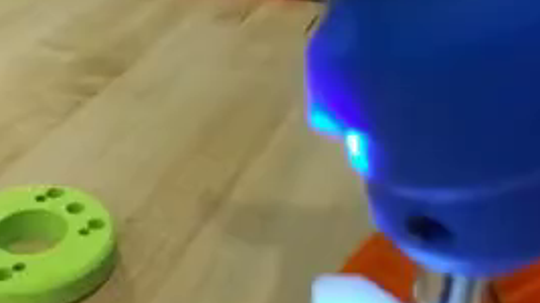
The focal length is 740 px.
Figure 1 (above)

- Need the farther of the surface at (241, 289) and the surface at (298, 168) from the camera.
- the surface at (298, 168)
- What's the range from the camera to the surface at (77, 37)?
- 63.7 centimetres
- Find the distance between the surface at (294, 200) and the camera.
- 46.5 centimetres
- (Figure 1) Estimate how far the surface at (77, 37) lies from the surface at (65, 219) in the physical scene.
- 27.2 centimetres
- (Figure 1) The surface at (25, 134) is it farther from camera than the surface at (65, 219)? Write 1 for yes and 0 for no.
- 1
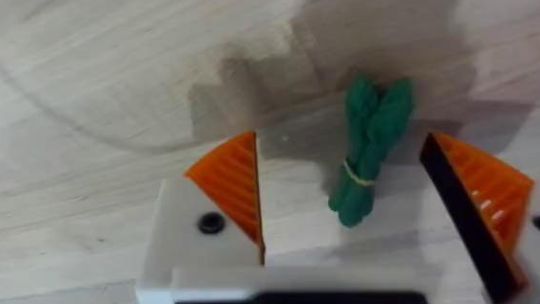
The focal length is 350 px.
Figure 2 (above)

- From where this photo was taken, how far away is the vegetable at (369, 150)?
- 19.0 centimetres
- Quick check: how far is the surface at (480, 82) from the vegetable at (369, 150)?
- 6.7 centimetres
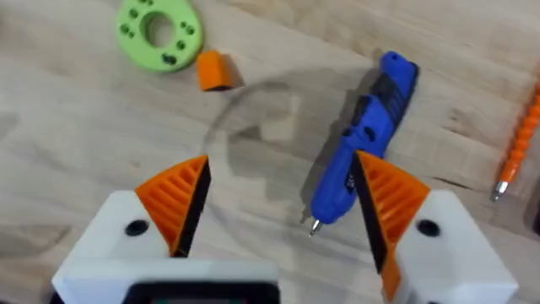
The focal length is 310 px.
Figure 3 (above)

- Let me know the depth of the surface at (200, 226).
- 39.0 centimetres
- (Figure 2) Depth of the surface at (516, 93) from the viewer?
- 18.9 centimetres
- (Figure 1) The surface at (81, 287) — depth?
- 37.6 centimetres
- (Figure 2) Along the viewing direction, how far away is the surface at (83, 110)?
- 21.2 centimetres
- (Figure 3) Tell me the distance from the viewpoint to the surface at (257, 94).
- 36.3 centimetres
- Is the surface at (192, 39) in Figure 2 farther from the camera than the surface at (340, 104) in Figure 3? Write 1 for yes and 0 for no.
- 0
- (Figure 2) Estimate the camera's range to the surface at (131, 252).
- 28.6 centimetres
